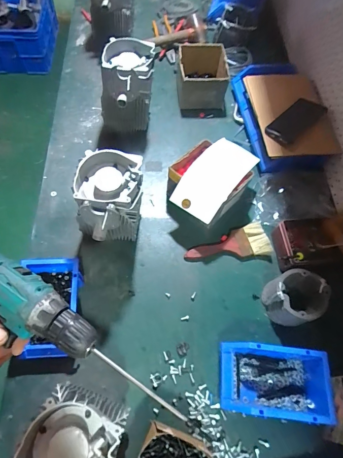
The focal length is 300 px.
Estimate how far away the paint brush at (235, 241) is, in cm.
70.2
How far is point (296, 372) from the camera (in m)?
0.519
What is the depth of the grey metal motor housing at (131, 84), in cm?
77.3
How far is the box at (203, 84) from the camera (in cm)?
89.5
